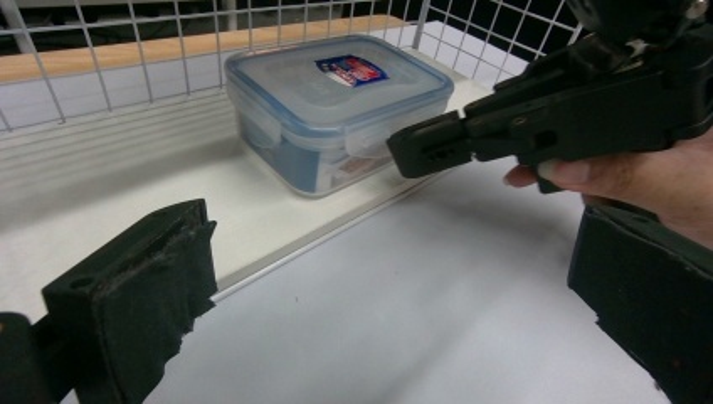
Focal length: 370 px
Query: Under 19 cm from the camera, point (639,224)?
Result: Yes
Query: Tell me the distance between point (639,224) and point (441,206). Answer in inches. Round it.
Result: Best guess: 7 in.
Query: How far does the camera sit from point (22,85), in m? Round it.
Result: Approximately 0.25 m.
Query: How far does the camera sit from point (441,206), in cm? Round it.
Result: About 25 cm from the camera.
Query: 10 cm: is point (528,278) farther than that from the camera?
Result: Yes
